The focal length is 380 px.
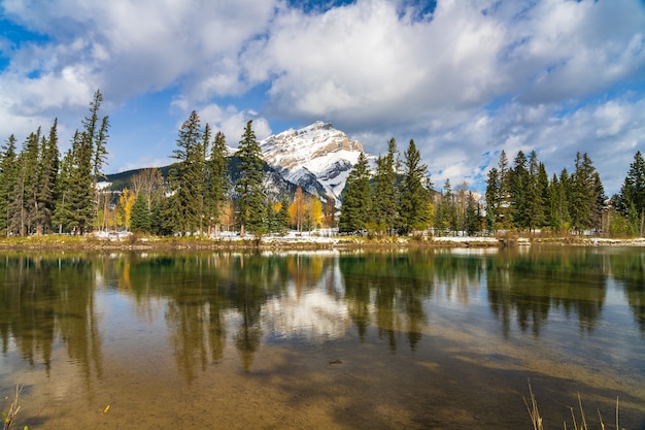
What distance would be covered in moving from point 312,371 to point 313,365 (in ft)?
1.31

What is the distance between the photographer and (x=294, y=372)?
8641mm

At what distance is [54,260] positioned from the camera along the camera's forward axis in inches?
1431

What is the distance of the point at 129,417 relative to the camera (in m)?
6.50

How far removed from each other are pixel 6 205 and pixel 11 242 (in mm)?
15913

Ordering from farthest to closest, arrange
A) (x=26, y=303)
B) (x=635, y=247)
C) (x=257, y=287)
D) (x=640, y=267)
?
(x=635, y=247) → (x=640, y=267) → (x=257, y=287) → (x=26, y=303)

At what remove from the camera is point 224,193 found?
227 feet

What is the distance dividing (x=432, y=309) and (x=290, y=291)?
7.66m

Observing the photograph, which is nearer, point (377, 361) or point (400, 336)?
point (377, 361)

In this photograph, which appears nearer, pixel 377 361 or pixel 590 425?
pixel 590 425

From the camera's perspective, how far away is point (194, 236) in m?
56.8

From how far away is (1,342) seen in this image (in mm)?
10711

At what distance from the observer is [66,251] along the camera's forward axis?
48906 millimetres

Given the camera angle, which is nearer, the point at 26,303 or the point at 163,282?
the point at 26,303

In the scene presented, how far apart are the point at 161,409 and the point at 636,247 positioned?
7957 centimetres

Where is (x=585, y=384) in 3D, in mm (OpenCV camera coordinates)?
(5656, 3631, 8062)

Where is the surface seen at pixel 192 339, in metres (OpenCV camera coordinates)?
(-3.87, 3.70, 11.13)

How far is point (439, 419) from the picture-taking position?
650 centimetres

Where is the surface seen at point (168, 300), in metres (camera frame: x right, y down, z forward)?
(-7.03, 3.90, 17.12)

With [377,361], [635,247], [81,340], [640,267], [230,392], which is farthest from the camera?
[635,247]

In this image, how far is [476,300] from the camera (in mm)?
17781

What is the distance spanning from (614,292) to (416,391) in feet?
59.6

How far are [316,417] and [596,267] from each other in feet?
114
